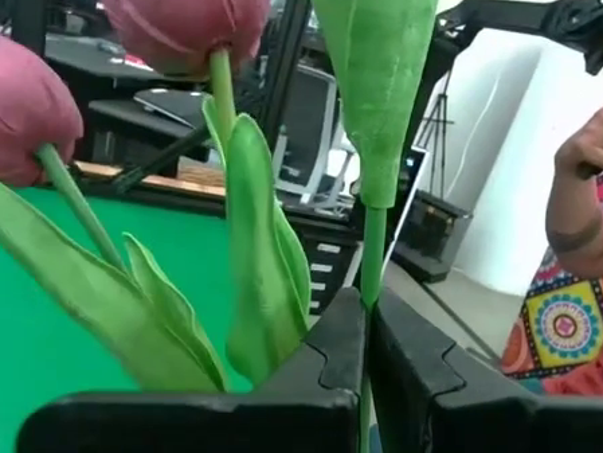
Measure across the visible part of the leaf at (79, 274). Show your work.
Physical size ≈ 1.2 cm
Edge pixels: (55, 300), (96, 258)
Size in the image = √((96 − 55)² + (300 − 258)²) = 59 px
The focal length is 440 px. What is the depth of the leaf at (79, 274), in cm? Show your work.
Distance from the camera = focal length × physical size ÷ size in the image = 440 × 1.2 ÷ 59 = 8.9 cm
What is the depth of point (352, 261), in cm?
89.1
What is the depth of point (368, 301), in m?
0.099
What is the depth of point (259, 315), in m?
0.098
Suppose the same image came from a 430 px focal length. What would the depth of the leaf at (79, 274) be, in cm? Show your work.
Distance from the camera = focal length × physical size ÷ size in the image = 430 × 1.2 ÷ 59 = 8.7 cm
